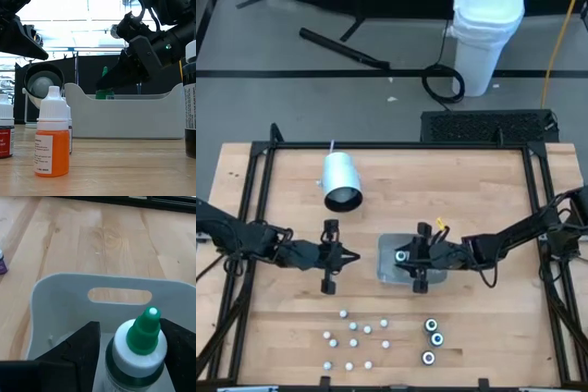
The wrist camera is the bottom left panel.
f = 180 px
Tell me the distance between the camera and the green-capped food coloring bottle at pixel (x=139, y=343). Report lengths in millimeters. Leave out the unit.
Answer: 74
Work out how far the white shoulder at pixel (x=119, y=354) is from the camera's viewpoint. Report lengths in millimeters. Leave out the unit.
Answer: 79
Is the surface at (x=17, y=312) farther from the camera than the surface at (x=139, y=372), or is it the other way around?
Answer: surface at (x=17, y=312)
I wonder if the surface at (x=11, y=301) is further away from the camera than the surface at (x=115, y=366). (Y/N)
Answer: Y.
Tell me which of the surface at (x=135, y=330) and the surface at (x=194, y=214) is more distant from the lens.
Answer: surface at (x=194, y=214)
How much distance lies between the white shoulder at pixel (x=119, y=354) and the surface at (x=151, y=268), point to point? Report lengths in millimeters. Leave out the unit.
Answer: 231
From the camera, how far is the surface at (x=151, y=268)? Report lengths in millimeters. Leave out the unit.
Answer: 285
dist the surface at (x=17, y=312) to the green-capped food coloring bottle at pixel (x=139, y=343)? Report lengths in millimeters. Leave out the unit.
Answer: 174
